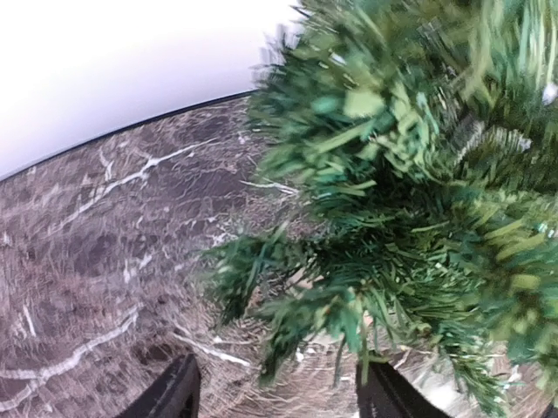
What's the depth of the surface at (42,387) in this frame in inches?
8.9 inches
Depth-wise, how much farther is the surface at (139,233) than the surface at (344,368) in inches?
2.3 inches
How far does the surface at (78,303) lie from the point of view of this shot in inches?
11.3 inches
What is the depth value of the surface at (216,221) in inches?
14.3 inches
Camera-to-surface at (59,245) range in inches?
12.6 inches
In this image, is the surface at (198,254) over 9 inches away from the camera?
yes
Quick check: how far is the surface at (78,303) from the surface at (139,233) in inches?
4.6 inches
